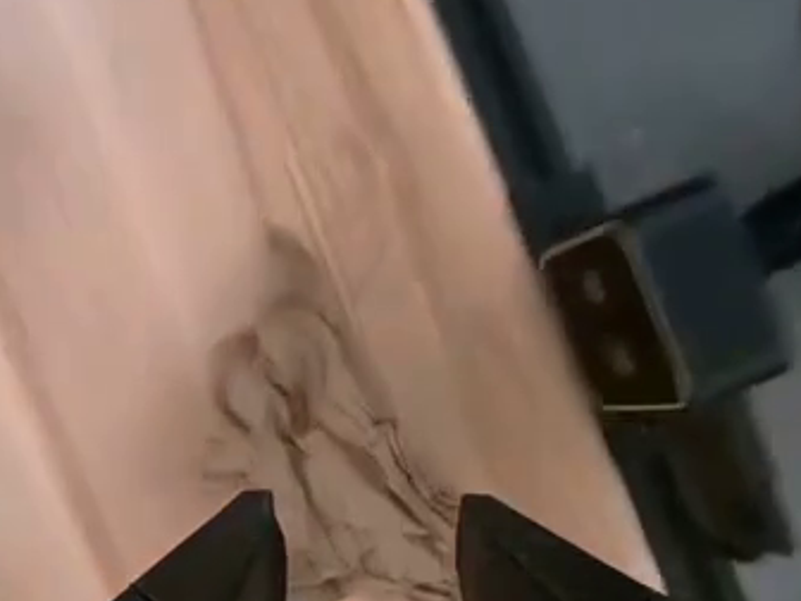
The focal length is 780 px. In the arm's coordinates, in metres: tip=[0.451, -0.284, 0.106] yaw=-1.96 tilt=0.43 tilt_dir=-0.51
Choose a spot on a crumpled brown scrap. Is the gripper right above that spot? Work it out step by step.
Crumpled brown scrap: pixel (334, 461)
Where the gripper would land: (325, 499)
Gap right in the image ≈ 0.003 m
Gap up in the image ≈ 0.010 m
Image right, in the arm's axes = (cos(yaw), sin(yaw)) = (cos(-1.96), sin(-1.96)) = (-0.379, -0.925)
Image up, in the arm's axes = (-sin(yaw), cos(yaw)) = (0.925, -0.379)
Move = gap right * image right + gap up * image up = 0.003 * (-0.379, -0.925) + 0.010 * (0.925, -0.379) = (0.008, -0.007) m
Target = tip + move = (0.451, -0.284) + (0.008, -0.007) = (0.459, -0.291) m
Distance to move = sqrt(0.008^2 + (-0.007)^2) = 0.011 m
Lined up (within 0.02 m)? 0.011 < 0.02, so yes
